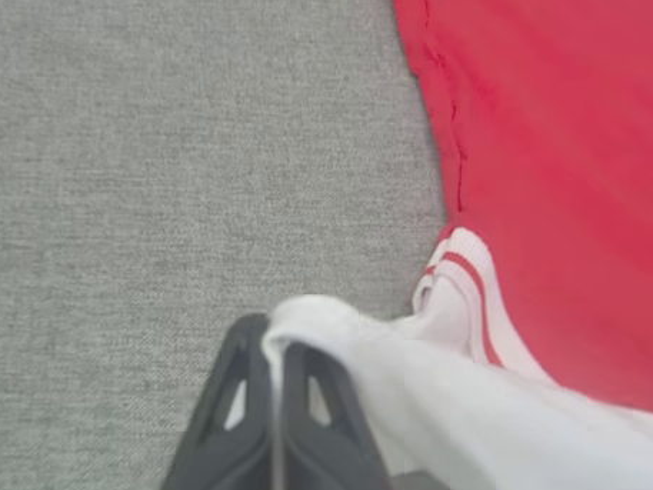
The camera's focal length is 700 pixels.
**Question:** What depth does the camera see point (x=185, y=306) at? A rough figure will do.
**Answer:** ~18 cm

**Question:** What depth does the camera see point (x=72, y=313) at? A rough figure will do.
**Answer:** ~18 cm

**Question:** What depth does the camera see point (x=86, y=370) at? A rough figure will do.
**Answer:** ~17 cm

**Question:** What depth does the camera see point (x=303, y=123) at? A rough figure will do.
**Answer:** ~23 cm

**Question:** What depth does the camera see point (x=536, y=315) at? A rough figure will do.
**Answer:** ~20 cm

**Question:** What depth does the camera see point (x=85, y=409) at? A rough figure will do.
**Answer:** ~17 cm

